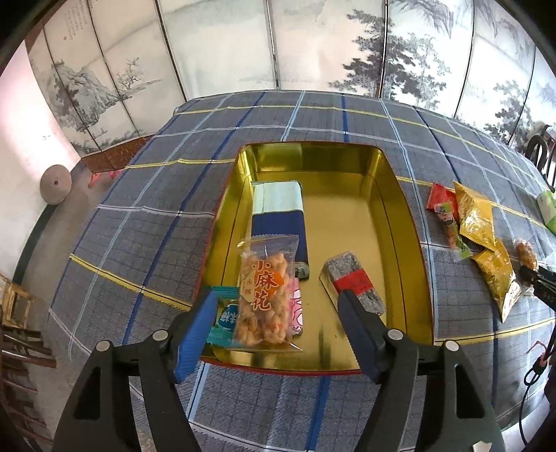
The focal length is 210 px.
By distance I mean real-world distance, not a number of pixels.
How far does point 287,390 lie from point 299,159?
0.820 ft

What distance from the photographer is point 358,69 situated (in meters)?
0.678

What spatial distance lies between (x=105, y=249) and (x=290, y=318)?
11.04 inches

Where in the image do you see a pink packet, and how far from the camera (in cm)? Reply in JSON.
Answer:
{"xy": [295, 306], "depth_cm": 15.8}

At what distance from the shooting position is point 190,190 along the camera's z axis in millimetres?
280

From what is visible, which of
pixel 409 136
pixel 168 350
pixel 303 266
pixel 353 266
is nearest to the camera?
pixel 168 350

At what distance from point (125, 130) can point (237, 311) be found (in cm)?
159.7

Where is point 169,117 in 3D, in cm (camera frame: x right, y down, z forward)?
(-63.5, -70.2, 101.0)

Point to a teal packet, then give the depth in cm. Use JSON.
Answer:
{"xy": [222, 323], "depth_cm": 15.1}

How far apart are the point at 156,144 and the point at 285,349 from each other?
0.461m

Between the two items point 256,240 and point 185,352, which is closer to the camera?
point 185,352

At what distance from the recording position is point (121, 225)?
0.853 feet

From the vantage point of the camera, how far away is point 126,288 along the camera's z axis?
0.203 m

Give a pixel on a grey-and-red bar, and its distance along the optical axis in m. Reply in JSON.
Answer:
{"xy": [351, 282], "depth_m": 0.152}

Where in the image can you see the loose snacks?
[476,223]

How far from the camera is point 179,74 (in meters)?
0.771

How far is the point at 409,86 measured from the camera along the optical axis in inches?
26.22

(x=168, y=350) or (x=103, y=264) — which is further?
(x=103, y=264)

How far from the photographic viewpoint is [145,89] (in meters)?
0.829

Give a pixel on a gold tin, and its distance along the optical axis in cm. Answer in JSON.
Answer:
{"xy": [400, 223], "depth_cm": 18.8}

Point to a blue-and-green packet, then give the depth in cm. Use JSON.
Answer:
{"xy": [278, 216], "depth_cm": 21.7}

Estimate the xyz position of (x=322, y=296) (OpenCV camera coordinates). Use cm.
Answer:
(4.1, 5.4, 18.6)

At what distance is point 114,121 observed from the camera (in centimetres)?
99.9
